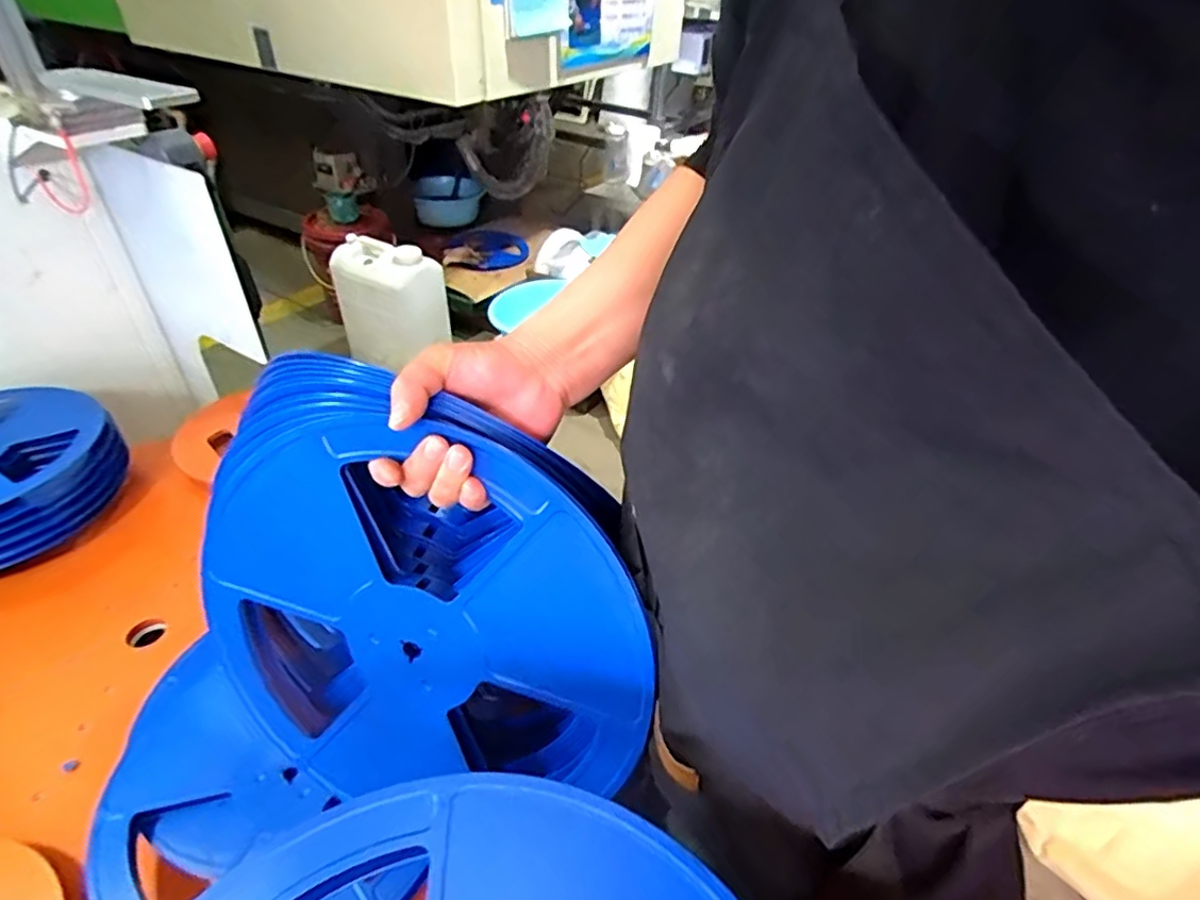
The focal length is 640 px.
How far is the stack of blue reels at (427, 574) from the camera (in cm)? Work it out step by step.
Edge pixels: (206, 606), (642, 606)
Physical size: about 31.1 cm
Apparent size = 642 - 206 = 436 px
Depth = focal length * physical size / apparent size = 640 * 31.1 / 436 = 45.7 cm
